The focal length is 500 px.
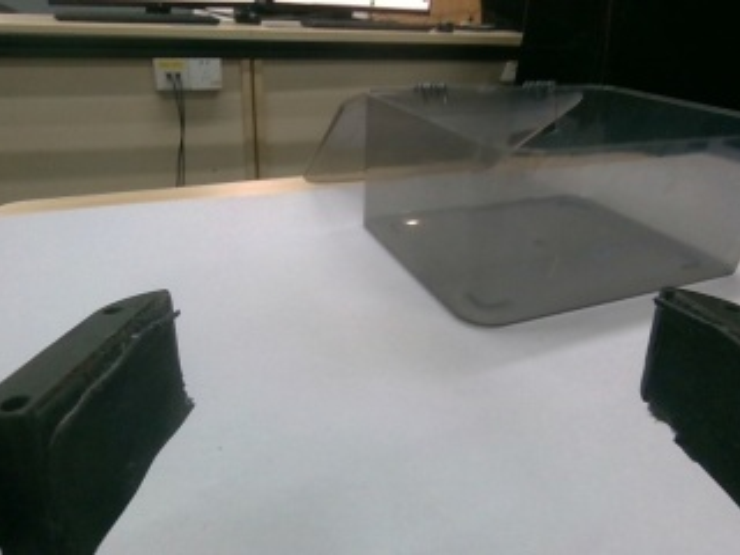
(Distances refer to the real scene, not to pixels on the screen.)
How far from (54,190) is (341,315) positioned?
135.5cm

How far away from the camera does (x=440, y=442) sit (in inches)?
8.01

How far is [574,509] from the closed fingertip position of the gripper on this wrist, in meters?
0.12

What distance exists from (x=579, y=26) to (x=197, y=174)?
3.756ft

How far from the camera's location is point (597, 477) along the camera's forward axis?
0.19m

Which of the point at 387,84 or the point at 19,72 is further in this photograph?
the point at 387,84

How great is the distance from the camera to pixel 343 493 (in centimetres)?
18.0

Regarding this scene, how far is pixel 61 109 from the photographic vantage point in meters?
1.24

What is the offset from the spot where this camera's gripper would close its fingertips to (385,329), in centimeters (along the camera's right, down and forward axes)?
(0.0, 2.0, 15.5)

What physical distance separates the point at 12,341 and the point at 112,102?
1.25 meters

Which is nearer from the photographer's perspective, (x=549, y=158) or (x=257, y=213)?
(x=549, y=158)

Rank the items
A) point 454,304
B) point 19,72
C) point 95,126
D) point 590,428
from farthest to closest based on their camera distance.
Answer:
point 95,126
point 19,72
point 454,304
point 590,428

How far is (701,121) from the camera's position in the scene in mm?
356

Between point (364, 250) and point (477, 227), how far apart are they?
0.368 feet

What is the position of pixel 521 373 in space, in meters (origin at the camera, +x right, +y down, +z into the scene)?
(0.073, 0.046, 0.243)

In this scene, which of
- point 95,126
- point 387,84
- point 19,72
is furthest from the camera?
point 387,84

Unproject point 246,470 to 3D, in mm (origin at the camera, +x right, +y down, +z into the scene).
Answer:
(-46, 72, 186)

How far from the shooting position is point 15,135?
1.22 metres

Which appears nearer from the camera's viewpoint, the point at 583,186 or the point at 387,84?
the point at 583,186

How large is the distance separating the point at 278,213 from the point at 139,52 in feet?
2.60

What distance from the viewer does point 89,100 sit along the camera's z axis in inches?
49.49

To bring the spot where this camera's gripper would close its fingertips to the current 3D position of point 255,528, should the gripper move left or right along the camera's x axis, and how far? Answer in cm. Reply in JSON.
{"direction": "left", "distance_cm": 4.6}

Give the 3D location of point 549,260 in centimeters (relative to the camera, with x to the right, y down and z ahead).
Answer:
(9.5, -0.9, 26.7)

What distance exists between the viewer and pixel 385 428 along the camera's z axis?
0.683 ft

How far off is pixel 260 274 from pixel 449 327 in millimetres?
122

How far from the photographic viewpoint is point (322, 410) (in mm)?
215

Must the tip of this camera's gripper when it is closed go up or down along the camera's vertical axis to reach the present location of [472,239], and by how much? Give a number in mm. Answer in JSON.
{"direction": "up", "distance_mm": 27}
